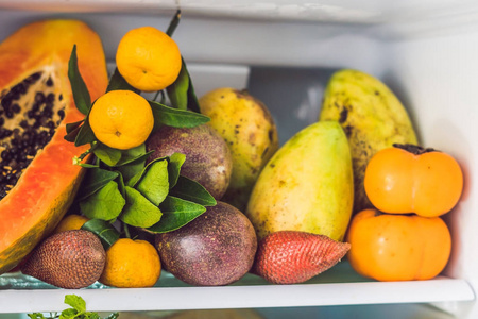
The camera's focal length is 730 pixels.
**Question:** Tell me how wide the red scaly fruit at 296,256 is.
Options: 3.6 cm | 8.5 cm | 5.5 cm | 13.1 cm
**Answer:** 3.6 cm

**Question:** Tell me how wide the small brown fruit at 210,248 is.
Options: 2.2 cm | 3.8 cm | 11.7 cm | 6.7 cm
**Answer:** 6.7 cm

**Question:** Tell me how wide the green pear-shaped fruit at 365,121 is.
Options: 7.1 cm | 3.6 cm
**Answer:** 7.1 cm

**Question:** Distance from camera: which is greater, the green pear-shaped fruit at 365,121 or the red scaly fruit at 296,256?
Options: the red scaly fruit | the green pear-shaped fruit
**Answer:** the green pear-shaped fruit

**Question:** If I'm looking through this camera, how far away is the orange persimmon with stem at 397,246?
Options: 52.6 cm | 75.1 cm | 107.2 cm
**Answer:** 52.6 cm

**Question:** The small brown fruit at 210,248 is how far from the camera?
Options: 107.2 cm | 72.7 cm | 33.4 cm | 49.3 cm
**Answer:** 49.3 cm

